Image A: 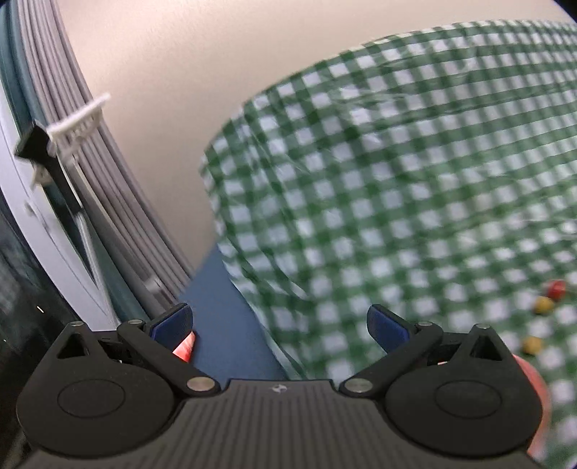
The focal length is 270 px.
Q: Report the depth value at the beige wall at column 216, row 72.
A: ~61.8 centimetres
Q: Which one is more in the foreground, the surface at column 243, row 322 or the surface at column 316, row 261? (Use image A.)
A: the surface at column 243, row 322
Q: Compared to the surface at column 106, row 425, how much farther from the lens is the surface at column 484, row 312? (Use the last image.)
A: ~27.3 centimetres
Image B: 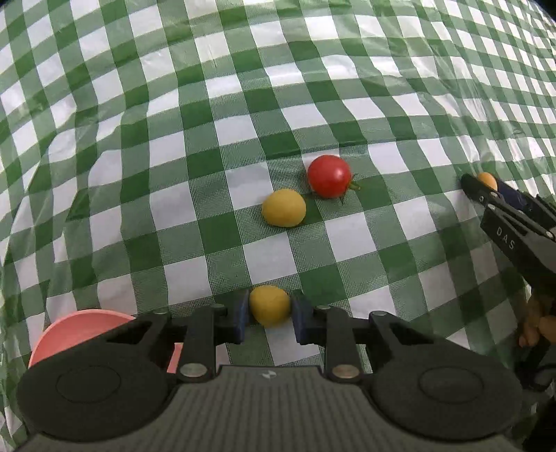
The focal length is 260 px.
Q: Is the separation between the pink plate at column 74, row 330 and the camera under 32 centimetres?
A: yes
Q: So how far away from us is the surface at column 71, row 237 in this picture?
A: ~17.3 centimetres
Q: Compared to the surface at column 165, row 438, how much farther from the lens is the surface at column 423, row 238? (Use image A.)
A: ~42.0 centimetres
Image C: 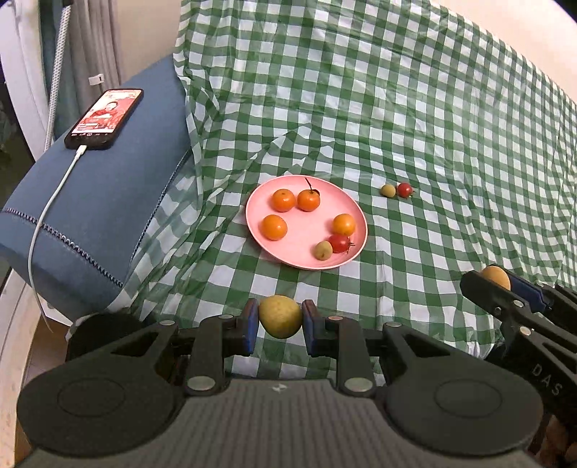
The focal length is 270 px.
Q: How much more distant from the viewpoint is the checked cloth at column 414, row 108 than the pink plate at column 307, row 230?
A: ~15.4 centimetres
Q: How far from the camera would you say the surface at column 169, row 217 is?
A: ~37.8 centimetres
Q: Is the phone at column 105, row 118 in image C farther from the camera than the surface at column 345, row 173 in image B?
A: yes
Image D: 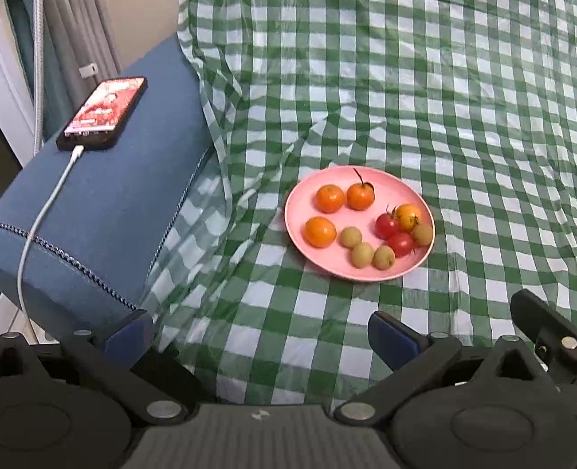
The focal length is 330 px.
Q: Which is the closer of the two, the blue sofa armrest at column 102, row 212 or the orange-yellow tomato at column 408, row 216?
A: the blue sofa armrest
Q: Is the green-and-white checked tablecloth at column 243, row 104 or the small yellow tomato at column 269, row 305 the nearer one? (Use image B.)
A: the small yellow tomato
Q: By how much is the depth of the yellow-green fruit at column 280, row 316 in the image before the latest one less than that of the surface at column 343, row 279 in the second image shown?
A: 4.7 centimetres
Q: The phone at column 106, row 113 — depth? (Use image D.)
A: ~33.2 centimetres
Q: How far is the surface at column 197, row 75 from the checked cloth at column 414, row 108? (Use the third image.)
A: ~54.3 centimetres
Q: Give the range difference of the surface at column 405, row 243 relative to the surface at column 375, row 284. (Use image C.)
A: ~5.9 centimetres
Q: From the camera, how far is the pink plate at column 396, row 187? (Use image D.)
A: ~45.7 centimetres
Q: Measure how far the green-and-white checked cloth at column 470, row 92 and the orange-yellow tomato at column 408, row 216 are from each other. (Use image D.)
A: ~39.0 centimetres
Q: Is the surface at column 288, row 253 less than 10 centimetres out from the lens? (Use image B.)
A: no
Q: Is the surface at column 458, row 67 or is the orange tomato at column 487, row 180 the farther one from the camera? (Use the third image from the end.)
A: the surface at column 458, row 67
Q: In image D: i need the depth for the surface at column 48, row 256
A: ~22.5 centimetres
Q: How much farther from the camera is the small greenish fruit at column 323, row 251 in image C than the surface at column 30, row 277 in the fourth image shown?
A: 18.0 centimetres
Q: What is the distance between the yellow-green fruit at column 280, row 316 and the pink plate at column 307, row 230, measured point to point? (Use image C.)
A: ~31.2 centimetres
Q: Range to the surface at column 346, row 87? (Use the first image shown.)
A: ~46.5 centimetres
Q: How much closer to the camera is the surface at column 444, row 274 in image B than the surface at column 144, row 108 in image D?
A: 19.9 centimetres
